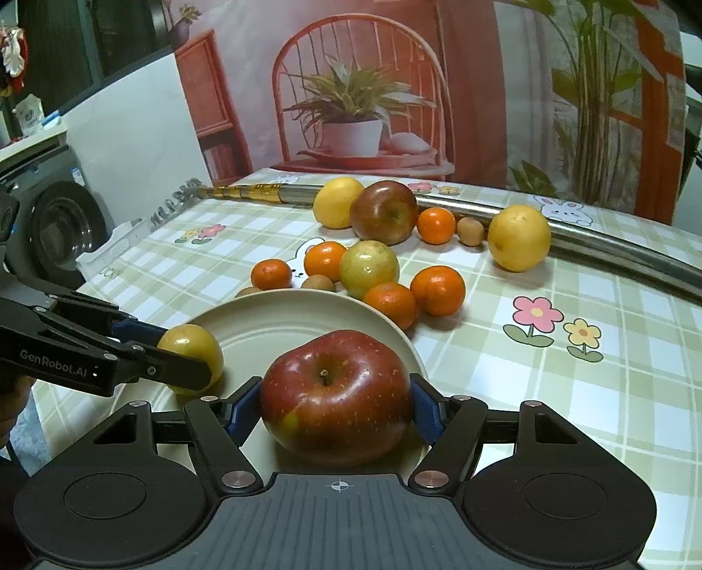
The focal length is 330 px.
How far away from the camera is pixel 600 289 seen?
21.3 cm

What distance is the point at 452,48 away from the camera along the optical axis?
0.432 meters

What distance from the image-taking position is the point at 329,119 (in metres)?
0.654

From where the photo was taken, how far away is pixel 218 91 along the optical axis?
0.708 meters

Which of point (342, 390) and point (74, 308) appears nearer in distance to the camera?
point (342, 390)

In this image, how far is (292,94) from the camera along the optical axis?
0.642 m

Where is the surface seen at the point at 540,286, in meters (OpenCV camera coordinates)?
(0.167, -0.017, 0.233)

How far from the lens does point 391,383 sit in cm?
11.5

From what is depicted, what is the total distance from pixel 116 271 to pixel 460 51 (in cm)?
69.3

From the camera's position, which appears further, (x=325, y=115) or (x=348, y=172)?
(x=348, y=172)

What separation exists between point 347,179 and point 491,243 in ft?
0.548

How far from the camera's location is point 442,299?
0.213 metres

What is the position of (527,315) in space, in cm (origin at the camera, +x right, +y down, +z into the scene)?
(14.0, 0.6, 21.3)

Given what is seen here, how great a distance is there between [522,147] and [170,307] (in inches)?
24.93

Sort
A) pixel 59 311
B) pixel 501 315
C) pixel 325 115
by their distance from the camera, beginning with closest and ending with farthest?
pixel 59 311 < pixel 501 315 < pixel 325 115

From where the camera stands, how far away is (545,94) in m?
0.404

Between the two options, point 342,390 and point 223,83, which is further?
point 223,83

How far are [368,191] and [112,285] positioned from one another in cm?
36.3

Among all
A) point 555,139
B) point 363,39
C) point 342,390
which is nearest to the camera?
point 342,390

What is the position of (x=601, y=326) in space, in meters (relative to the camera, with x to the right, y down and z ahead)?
(0.196, 0.014, 0.186)

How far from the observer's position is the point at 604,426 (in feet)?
0.436

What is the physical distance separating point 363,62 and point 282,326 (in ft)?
1.935

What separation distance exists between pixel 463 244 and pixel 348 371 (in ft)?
0.759
